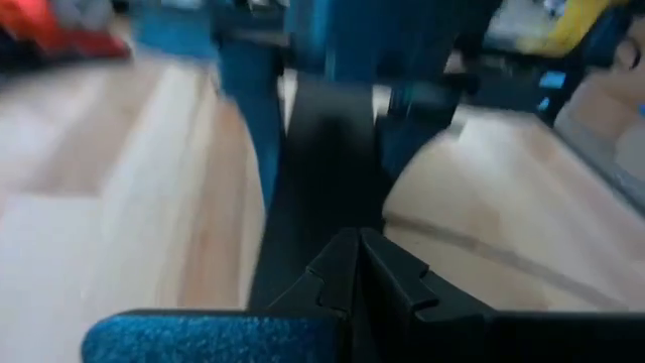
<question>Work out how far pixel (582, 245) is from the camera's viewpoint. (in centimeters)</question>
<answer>about 24.1cm</answer>
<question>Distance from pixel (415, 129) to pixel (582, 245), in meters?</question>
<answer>about 0.187m</answer>
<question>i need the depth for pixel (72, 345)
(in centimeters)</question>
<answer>about 14.3cm</answer>
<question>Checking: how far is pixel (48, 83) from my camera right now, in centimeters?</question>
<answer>about 29.1cm</answer>
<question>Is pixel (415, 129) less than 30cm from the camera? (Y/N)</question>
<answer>Y</answer>
